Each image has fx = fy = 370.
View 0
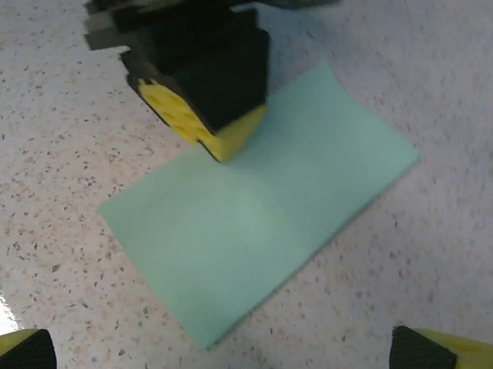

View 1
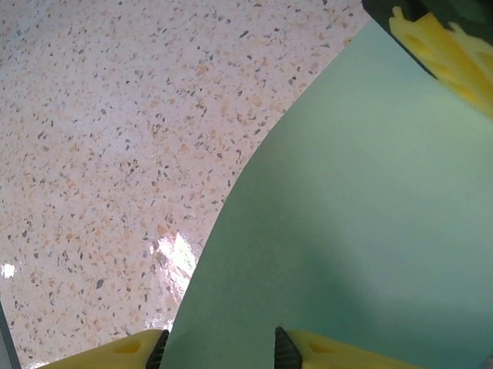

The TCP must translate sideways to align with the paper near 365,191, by 5.0 centimeters right.
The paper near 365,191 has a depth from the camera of 12.7 centimeters.
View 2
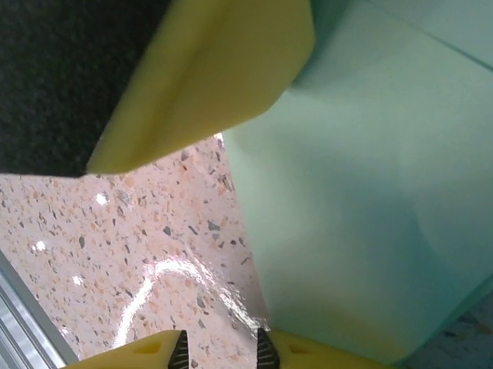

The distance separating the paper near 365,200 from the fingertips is 5.1 centimeters.
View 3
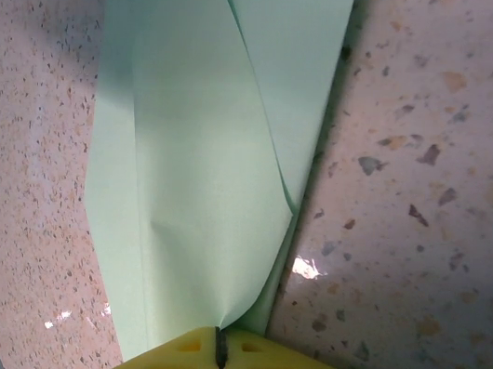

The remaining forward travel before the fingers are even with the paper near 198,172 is 1.8 centimeters.
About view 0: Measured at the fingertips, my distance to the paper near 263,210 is 14.4 centimeters.
